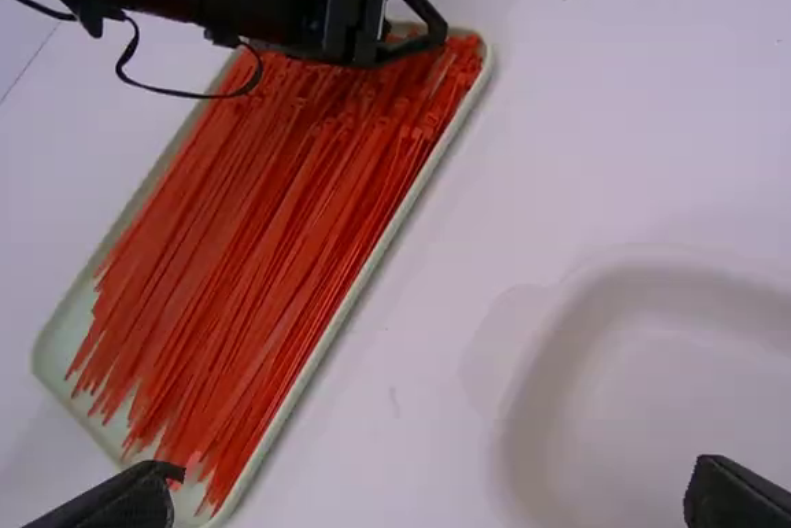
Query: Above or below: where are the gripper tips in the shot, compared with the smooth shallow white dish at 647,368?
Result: below
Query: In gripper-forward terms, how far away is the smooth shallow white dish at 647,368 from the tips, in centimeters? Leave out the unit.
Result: 14.3
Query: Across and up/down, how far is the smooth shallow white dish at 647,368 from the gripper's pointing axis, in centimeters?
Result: 10.2 right, 7.0 down
